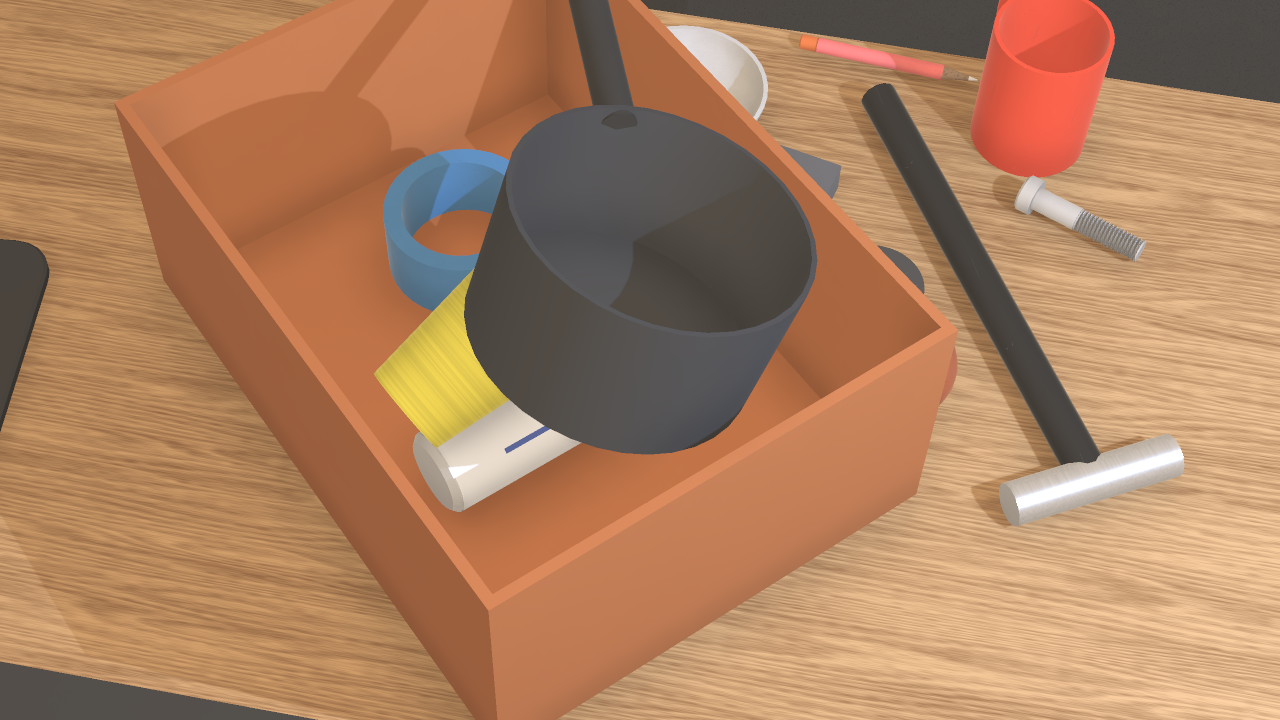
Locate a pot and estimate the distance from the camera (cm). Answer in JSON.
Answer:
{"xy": [644, 256], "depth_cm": 117.0}

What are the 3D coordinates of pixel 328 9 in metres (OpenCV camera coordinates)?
(-0.187, -0.210, 1.225)

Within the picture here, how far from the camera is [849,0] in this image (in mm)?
1895

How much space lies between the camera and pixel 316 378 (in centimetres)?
107.3

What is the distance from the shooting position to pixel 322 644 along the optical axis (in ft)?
3.84

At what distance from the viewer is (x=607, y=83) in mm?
1115

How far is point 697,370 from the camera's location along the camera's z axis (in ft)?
3.36

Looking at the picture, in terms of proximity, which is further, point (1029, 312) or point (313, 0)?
point (313, 0)

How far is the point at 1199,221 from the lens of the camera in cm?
136.5

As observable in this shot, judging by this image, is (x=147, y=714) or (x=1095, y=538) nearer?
(x=147, y=714)

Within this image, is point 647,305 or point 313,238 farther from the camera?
point 313,238

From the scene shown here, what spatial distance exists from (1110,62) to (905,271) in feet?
2.23

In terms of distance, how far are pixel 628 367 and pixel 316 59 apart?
13.86 inches

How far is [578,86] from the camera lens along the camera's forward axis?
136.1cm

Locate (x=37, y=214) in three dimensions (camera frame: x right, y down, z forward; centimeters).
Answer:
(-39.8, -9.6, 134.7)

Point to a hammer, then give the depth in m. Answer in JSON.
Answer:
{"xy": [1016, 345], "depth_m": 1.273}

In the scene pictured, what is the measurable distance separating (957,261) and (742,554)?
0.943 ft

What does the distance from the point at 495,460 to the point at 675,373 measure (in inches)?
8.01

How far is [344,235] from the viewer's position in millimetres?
1338
